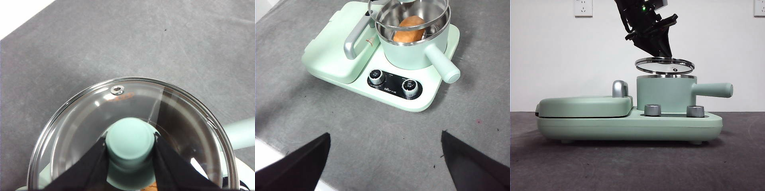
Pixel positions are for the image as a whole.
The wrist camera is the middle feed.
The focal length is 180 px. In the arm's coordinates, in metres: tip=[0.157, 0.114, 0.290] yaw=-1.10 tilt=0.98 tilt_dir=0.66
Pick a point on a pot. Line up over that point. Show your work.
Pot: at (414, 54)
Where the gripper would land: (424, 187)
Error right in the image ≈ 0.019 m, ignoring height (the point only appears left of the landing spot because of the viewpoint)
Error up in the image ≈ 0.228 m
Image right, in the arm's axes = (cos(yaw), sin(yaw)) = (cos(-1.10), sin(-1.10)) = (0.454, -0.891)
Image up, in the arm's axes = (-sin(yaw), cos(yaw)) = (0.891, 0.454)
Move = error right · image right + error up · image up = 0.019 · (0.454, -0.891) + 0.228 · (0.891, 0.454) = (0.212, 0.087) m
Goal = tip + move = (0.157, 0.114) + (0.212, 0.087) = (0.369, 0.201) m
Distance to move = √(0.212² + 0.087²) = 0.229 m
Lined up before moving (within 0.02 m)? 0.229 ≥ 0.02, so no
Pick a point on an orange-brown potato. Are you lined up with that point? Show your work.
Orange-brown potato: at (408, 36)
Where the gripper would land: (424, 187)
Error right in the image ≈ 0.011 m, ignoring height (the point only appears left of the landing spot because of the viewpoint)
Error up in the image ≈ 0.251 m
Image right, in the arm's axes = (cos(yaw), sin(yaw)) = (cos(-1.10), sin(-1.10)) = (0.454, -0.891)
Image up, in the arm's axes = (-sin(yaw), cos(yaw)) = (0.891, 0.454)
Move = error right · image right + error up · image up = 0.011 · (0.454, -0.891) + 0.251 · (0.891, 0.454) = (0.229, 0.104) m
Goal = tip + move = (0.157, 0.114) + (0.229, 0.104) = (0.386, 0.218) m
Distance to move = √(0.229² + 0.104²) = 0.252 m
Lined up (within 0.02 m)? 0.252 ≥ 0.02, so no
